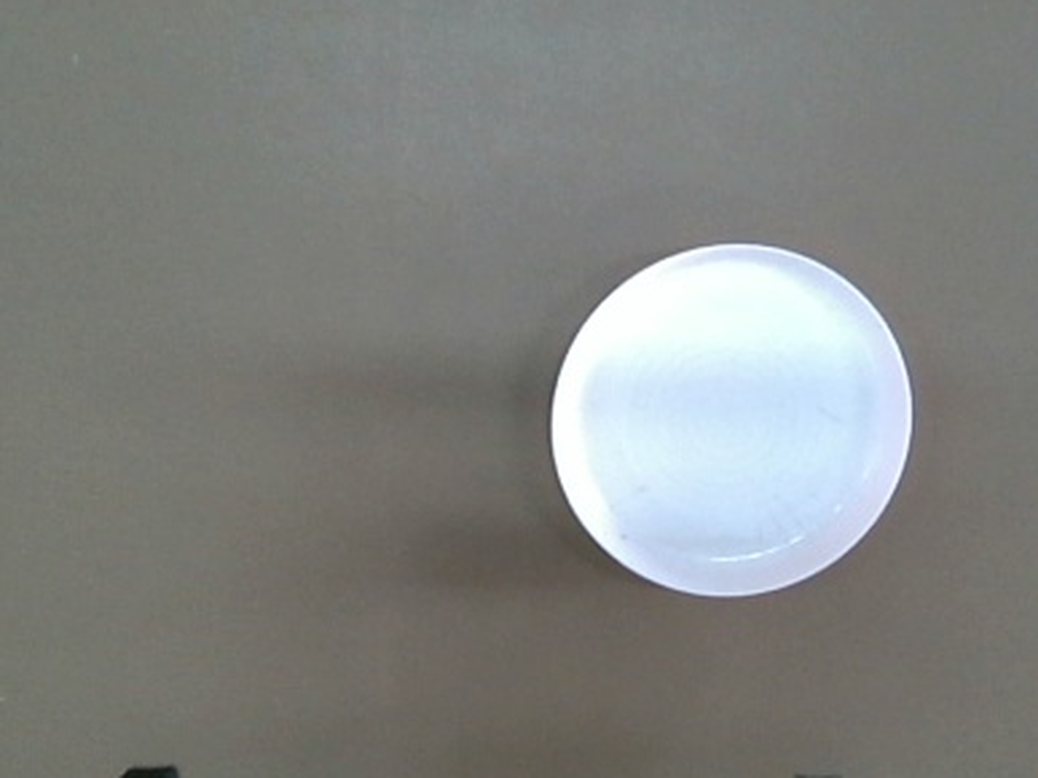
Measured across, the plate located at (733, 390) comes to 19 cm.
